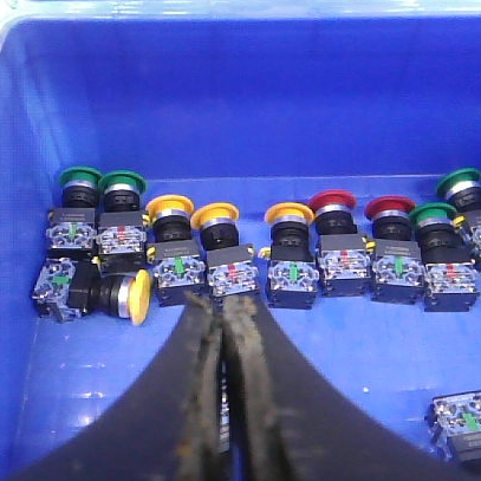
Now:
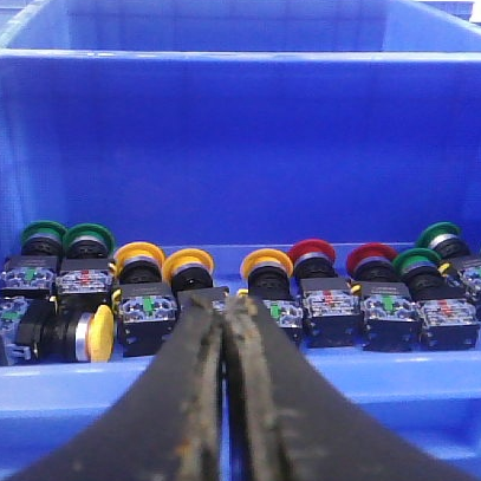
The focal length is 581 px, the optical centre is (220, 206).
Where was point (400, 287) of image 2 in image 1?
[412, 247]
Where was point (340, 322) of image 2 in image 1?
[353, 282]
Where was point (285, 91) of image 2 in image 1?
[318, 47]
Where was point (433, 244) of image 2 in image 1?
[452, 191]
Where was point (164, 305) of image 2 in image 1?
[194, 266]
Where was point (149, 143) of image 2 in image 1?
[177, 96]
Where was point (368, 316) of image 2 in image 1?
[378, 278]
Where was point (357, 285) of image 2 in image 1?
[373, 242]
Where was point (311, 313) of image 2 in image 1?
[326, 275]
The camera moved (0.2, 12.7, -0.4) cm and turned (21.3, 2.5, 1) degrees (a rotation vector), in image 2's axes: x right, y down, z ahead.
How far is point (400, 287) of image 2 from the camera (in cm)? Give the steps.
Same point in image 1: (412, 247)
Lens distortion: small
Without the rotation = (412, 247) rotated by (-21.3, -2.5, -1) degrees = (405, 475)
Parallax in y = 475 - 287 = 188 px
Pixels from centre = 475 - 206 = 269 px
Depth = (focal length * move down - pixels from centre * move ahead) / parallax = (581 * 12.7 - 269 * (-0.4)) / 188 = (7378.7 - (-107.6)) / 188 = 7486.3 / 188 = 39.8 cm
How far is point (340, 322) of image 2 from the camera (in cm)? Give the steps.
Same point in image 1: (353, 282)
Lens distortion: small
Without the rotation = (353, 282) rotated by (-21.3, -2.5, -1) degrees = (345, 520)
Parallax in y = 520 - 322 = 198 px
Pixels from centre = 520 - 206 = 314 px
Depth = (focal length * move down - pixels from centre * move ahead) / parallax = (581 * 12.7 - 314 * (-0.4)) / 198 = (7378.7 - (-125.6)) / 198 = 7504.3 / 198 = 37.9 cm
